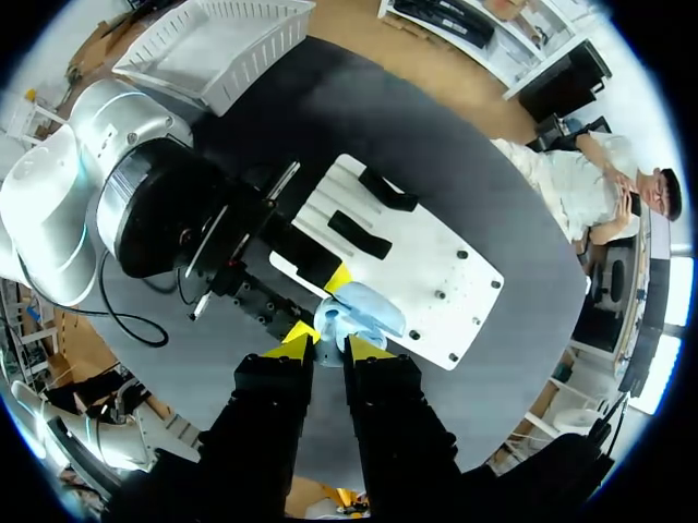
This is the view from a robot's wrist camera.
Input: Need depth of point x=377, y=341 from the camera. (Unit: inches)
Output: 5.3 in
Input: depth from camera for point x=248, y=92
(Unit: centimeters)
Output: 25.9 cm
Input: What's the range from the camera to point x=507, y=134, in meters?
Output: 1.088 m
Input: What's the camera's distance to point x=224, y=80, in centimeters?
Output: 19.8 cm
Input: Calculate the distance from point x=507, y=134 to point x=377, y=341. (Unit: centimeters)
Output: 172.2 cm
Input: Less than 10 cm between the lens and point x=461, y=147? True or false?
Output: false
